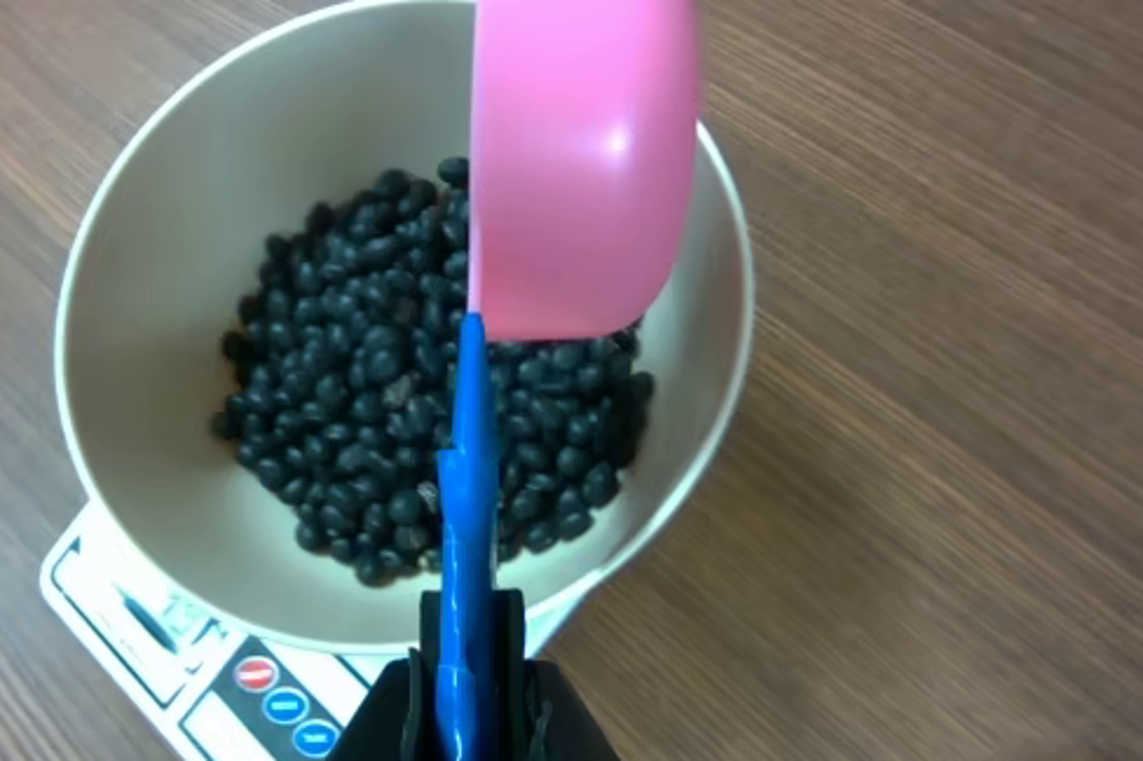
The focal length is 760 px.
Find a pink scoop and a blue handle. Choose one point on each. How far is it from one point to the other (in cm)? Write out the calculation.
Pink scoop: at (586, 62), depth: about 10.3 cm
Blue handle: at (467, 464), depth: about 9.5 cm
Offset across the image: about 5.7 cm
Depth offset = 10.3 - 9.5 = 0.8 cm
Distance = sqrt(offset across the image^2 + depth offset^2) = sqrt(5.7^2 + 0.8^2) = 5.8 cm
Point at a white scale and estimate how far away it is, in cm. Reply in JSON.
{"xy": [247, 701], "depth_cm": 24.3}
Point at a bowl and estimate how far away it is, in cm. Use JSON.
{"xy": [331, 101], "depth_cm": 22.3}
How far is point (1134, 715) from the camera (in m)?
0.22
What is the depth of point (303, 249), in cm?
24.1
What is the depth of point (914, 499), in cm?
24.3
